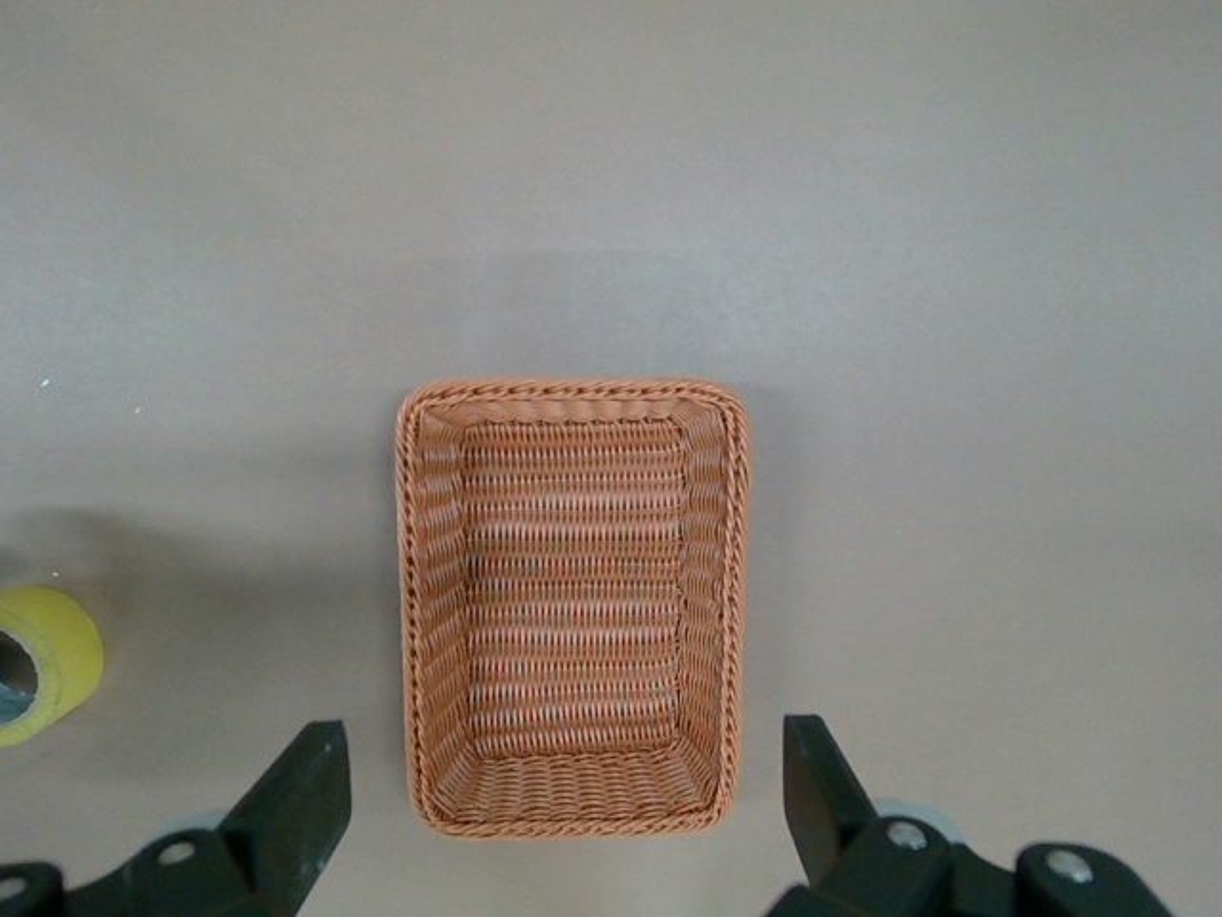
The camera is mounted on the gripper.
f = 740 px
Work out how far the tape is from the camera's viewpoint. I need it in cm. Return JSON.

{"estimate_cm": 53.2}

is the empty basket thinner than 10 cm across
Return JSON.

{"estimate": false}

